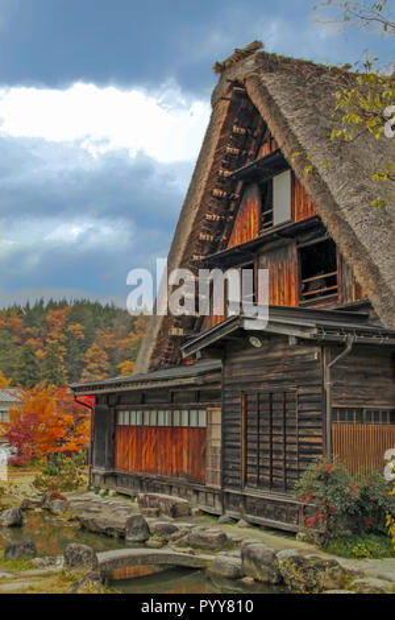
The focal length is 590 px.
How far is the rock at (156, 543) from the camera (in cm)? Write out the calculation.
Edges: (144, 541), (166, 543)
Physical span: about 38.8 cm
Apparent span = sqrt((166 - 144)^2 + (543 - 541)^2) = 22 px
Distance = focal length * physical span / apparent span = 590 * 38.8 / 22 = 1040.5 cm
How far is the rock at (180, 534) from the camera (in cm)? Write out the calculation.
Edges: (169, 539), (189, 528)
Physical span: about 41.4 cm
Apparent span = sqrt((189 - 169)^2 + (539 - 528)^2) = 23 px
Distance = focal length * physical span / apparent span = 590 * 41.4 / 23 = 1062.0 cm
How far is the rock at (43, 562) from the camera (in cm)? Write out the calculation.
Edges: (31, 563), (56, 561)
Physical span: about 37.0 cm
Apparent span = sqrt((56 - 31)^2 + (563 - 561)^2) = 25 px
Distance = focal length * physical span / apparent span = 590 * 37.0 / 25 = 873.2 cm
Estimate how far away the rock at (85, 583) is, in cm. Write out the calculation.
Edges: (71, 584), (101, 584)
Physical span: about 35.0 cm
Apparent span = 101 - 71 = 30 px
Distance = focal length * physical span / apparent span = 590 * 35.0 / 30 = 688.3 cm
